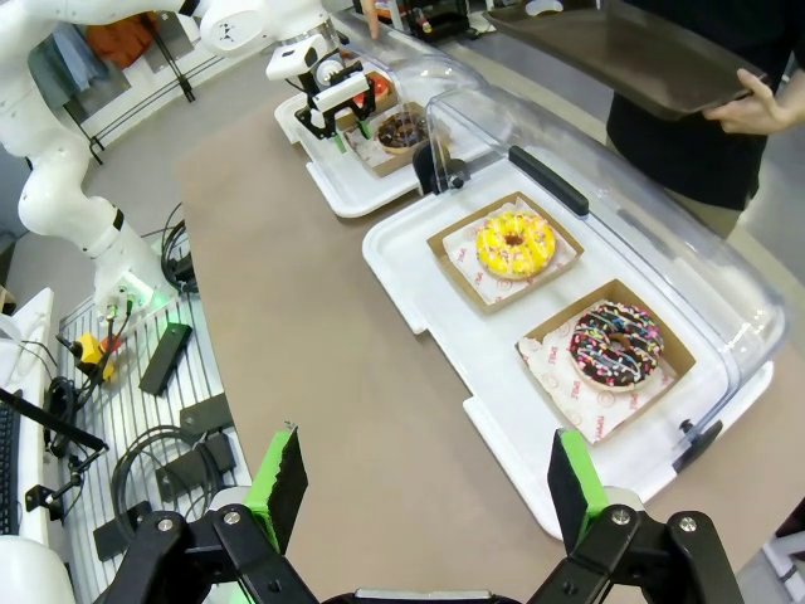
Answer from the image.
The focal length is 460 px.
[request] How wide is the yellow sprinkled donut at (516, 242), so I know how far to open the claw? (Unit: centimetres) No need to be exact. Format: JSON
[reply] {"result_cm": 9}
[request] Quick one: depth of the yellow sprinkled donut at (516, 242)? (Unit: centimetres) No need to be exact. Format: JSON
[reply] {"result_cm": 53}
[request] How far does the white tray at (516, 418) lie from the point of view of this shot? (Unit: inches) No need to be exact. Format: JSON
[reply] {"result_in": 17}
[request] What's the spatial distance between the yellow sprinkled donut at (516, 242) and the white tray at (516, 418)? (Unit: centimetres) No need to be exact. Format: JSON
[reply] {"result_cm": 21}
